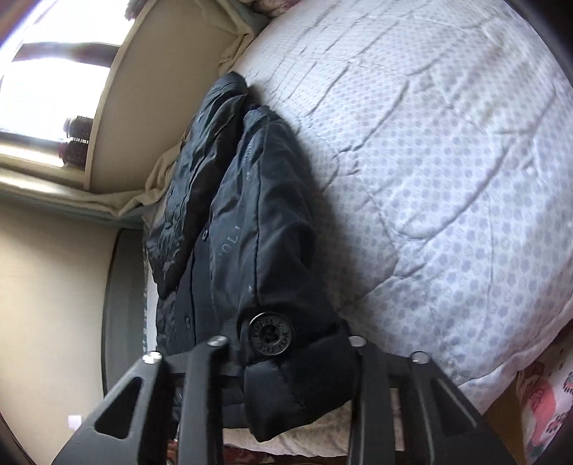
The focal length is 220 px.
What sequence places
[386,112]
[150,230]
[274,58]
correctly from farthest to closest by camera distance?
[150,230] → [274,58] → [386,112]

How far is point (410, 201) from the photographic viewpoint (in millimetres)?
87

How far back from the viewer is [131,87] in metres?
0.63

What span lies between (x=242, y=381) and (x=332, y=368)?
35 mm

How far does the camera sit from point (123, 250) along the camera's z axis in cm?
107.4

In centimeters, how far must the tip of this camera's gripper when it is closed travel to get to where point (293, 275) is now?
4.2

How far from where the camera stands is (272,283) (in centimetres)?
9.0

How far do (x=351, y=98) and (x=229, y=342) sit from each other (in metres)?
0.17

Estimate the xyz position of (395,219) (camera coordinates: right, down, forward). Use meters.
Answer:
(0.052, -0.011, 0.093)

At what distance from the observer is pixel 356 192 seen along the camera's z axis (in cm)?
11.5

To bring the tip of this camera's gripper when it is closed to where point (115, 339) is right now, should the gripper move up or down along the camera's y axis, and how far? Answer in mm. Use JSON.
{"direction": "down", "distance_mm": 422}

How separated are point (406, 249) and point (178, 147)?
1048 millimetres

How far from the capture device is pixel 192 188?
268 mm

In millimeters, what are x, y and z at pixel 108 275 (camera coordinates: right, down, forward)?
(-971, 173, 929)

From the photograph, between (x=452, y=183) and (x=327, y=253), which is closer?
(x=452, y=183)

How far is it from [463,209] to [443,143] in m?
0.03

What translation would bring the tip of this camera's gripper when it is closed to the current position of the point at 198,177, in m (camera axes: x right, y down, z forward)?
(-0.109, -0.121, 0.129)

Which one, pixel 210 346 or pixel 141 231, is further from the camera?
pixel 141 231

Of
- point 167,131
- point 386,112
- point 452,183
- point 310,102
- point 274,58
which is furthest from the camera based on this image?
point 167,131

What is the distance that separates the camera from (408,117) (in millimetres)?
91

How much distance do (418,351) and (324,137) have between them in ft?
0.48

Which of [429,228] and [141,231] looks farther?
[141,231]

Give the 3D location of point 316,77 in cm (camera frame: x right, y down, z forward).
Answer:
(3.4, -17.3, 18.0)

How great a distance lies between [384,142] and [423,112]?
1.21 inches

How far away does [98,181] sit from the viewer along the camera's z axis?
34.79 inches

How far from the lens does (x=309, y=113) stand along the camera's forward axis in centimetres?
17.1

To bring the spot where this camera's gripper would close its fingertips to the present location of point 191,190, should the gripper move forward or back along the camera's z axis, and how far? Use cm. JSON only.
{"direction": "forward", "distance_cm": 14.1}
